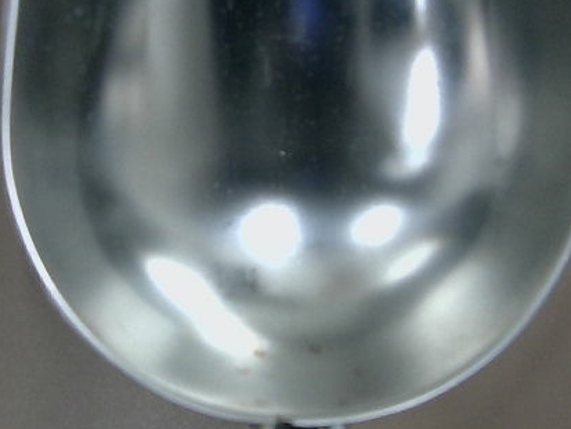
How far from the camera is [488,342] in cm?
12.8

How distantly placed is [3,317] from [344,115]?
10.3cm

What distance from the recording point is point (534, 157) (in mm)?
136

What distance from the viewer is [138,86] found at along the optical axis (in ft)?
0.44

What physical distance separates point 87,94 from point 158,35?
2.0 cm

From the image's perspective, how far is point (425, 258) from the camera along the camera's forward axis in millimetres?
135

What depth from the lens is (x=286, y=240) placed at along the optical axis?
0.14 metres

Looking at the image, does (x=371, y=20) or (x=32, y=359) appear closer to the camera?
(x=371, y=20)

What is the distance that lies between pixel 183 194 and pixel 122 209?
0.043 ft

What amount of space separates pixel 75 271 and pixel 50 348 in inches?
2.47

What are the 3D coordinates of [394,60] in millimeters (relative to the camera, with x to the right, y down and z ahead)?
(24, -34, 140)

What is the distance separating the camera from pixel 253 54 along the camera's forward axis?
13.7cm

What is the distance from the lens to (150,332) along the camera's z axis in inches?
4.63

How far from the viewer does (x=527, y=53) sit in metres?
0.14

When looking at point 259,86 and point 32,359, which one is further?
point 32,359

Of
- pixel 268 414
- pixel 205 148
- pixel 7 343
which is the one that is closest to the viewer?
pixel 268 414

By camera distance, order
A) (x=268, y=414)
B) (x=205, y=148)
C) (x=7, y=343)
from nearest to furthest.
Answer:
(x=268, y=414) < (x=205, y=148) < (x=7, y=343)

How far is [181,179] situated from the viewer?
13.3 centimetres

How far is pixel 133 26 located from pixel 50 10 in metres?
0.02

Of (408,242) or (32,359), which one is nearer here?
(408,242)

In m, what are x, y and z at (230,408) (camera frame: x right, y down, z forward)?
(-0.010, 0.034, 0.112)

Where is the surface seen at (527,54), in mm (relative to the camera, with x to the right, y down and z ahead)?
(51, -34, 139)
